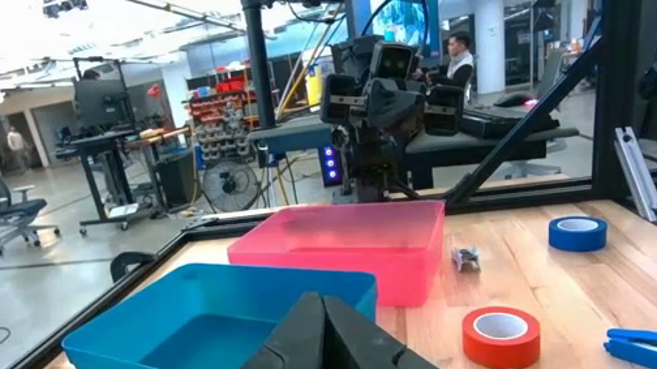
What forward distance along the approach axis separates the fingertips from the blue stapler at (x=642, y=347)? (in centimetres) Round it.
approx. 18cm

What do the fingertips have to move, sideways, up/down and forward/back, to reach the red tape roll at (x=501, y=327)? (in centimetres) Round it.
18cm right, 15cm down and 23cm forward

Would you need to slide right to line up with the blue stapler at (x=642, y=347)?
yes

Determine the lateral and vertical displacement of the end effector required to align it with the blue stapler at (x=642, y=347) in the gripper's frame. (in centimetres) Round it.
26cm right and 13cm down

